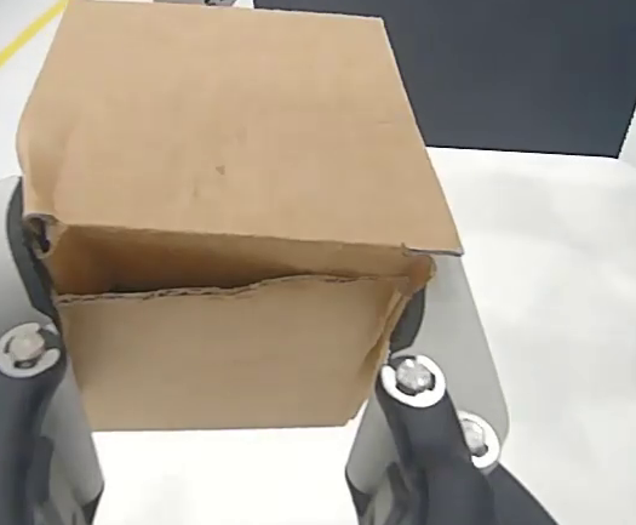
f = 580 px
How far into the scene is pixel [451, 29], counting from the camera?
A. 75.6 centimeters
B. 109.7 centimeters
B
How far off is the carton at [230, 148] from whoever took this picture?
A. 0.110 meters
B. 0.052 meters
A
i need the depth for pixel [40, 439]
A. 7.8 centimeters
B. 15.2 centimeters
A
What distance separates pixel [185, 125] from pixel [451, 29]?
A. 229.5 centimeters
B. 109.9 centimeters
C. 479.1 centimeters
B
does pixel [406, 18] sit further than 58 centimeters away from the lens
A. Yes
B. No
A
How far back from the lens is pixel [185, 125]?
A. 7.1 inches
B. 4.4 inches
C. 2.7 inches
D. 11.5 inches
B
